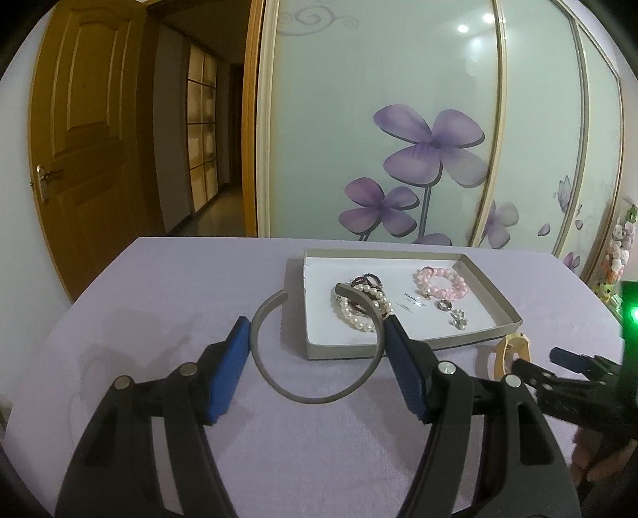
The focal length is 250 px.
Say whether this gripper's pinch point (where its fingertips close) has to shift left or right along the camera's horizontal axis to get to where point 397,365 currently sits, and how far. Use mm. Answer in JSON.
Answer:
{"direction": "right", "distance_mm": 34}

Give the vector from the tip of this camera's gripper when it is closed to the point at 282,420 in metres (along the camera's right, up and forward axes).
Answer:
(-0.030, -0.101, 0.044)

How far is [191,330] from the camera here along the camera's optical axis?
0.250m

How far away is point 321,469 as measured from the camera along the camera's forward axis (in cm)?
13.6

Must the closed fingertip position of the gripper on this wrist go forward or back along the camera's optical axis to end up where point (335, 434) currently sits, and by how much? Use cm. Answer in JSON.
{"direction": "forward", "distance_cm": 3.4}

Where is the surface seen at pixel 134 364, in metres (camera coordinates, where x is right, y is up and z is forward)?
(-0.199, -0.113, 0.193)

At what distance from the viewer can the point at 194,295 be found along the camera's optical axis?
0.996 ft

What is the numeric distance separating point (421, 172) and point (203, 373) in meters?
0.822

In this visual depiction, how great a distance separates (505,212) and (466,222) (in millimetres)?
256

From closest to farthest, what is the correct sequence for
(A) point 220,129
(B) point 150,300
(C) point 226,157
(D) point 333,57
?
(B) point 150,300, (D) point 333,57, (A) point 220,129, (C) point 226,157

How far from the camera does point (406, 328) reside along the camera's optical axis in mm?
275

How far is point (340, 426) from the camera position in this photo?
0.172 m

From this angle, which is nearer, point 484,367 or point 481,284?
point 484,367

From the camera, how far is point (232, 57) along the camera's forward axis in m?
2.440

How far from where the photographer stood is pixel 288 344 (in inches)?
9.81

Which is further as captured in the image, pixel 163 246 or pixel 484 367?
pixel 163 246

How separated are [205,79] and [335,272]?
10.223ft

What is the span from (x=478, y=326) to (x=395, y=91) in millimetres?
674

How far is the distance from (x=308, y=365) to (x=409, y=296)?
0.595ft

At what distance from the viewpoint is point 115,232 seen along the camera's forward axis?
1.042m

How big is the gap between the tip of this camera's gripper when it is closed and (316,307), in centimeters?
17.1

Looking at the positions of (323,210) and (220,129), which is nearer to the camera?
(323,210)

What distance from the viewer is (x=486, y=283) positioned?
33.2 centimetres

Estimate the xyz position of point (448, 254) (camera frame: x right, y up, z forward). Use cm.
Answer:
(23.6, 1.1, 39.9)

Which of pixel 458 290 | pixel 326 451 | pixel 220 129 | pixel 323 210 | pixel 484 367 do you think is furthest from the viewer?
pixel 220 129

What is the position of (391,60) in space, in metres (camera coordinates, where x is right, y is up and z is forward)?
(0.221, 0.599, 0.527)

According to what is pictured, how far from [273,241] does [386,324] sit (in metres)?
0.365
